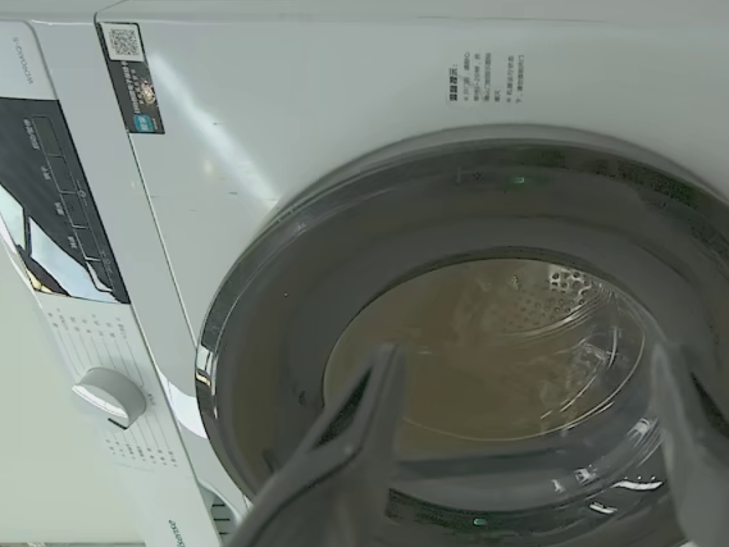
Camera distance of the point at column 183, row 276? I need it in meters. 0.51 meters, roughly.
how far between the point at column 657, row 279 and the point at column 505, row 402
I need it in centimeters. I get 23 centimeters.
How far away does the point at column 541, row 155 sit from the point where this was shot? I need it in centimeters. I'd estimate 37 centimeters.
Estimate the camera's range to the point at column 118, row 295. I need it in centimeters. 53 centimeters.
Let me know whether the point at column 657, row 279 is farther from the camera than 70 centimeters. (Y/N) N
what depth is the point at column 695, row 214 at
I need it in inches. About 15 inches.
